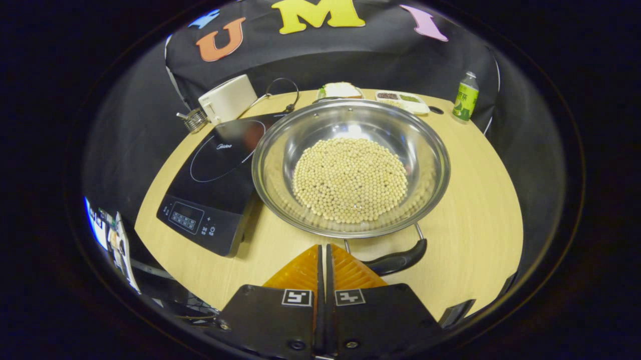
farthest of the black induction cooktop seen at (215, 172) and the snack tray seen at (402, 97)	snack tray
the small metal coil seen at (193, 119) camera depth (cm)	46
real distance the small metal coil seen at (193, 119) to point (457, 195) (cm)	89
range to the wide steel pot seen at (431, 164) (cm)	20
point (415, 162) distance from lens (cm)	23
the sandwich plate seen at (340, 89) depth value (cm)	43
lens-to-white toaster seen at (227, 98) distance (cm)	40
point (420, 113) z-depth (cm)	35
